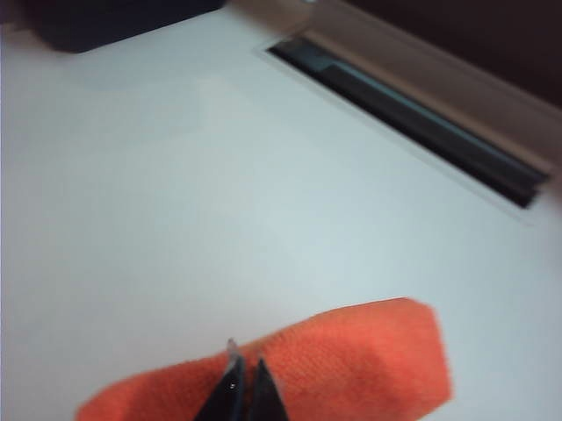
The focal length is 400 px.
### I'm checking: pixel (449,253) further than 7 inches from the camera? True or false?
true

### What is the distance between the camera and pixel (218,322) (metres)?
The depth is 0.326 metres.

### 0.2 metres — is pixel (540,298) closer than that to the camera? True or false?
false

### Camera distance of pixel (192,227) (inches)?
Roughly 14.9 inches.

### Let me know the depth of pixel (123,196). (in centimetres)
Maybe 39.6 centimetres.

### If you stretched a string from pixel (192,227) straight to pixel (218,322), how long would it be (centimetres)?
My estimate is 9.7 centimetres.

